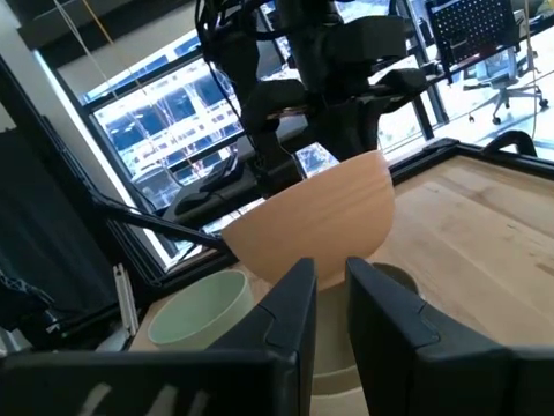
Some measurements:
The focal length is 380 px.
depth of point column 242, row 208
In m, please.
1.19m

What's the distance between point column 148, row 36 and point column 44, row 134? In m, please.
3.12m

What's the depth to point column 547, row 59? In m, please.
3.29m

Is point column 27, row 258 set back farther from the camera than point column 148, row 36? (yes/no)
no

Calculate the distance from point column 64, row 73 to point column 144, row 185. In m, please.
1.20m

